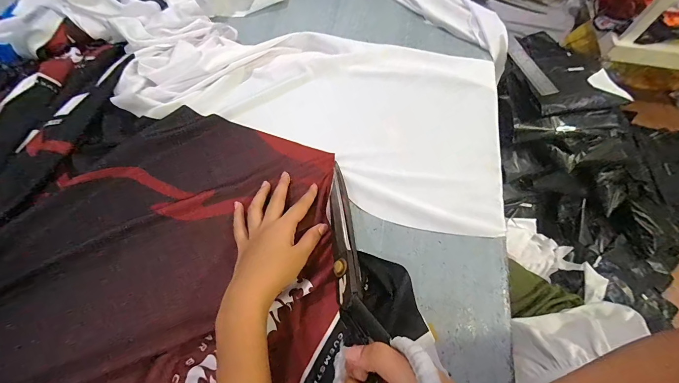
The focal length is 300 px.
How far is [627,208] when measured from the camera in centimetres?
95.9

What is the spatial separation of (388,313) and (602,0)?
152.0cm

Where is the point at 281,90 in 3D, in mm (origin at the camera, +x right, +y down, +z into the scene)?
(-88, -152, 450)

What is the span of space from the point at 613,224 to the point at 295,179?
1114mm

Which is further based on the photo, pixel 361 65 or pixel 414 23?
pixel 414 23

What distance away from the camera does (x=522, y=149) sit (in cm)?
88.4

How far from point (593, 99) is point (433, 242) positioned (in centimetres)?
79.6

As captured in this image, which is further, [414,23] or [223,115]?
[414,23]

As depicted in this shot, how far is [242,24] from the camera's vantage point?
0.520 metres

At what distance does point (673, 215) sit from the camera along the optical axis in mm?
1050

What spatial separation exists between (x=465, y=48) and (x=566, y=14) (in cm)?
148.7

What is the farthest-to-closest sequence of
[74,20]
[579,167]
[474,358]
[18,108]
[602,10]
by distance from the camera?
[602,10] → [579,167] → [74,20] → [18,108] → [474,358]

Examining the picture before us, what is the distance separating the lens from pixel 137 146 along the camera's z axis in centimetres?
39.7

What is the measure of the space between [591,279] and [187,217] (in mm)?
1108

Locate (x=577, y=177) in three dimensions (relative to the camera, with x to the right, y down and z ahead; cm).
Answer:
(72.7, -4.3, 91.8)

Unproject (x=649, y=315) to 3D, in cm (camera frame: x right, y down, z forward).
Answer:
(92.5, 37.0, 89.6)

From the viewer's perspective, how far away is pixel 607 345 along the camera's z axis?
347 mm

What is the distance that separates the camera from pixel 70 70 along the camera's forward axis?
0.442 meters

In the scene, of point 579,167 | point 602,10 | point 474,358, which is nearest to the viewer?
point 474,358

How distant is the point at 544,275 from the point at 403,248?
30.30 inches

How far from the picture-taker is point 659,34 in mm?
1048

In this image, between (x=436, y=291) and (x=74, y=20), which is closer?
(x=436, y=291)

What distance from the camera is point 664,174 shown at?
109.6 centimetres
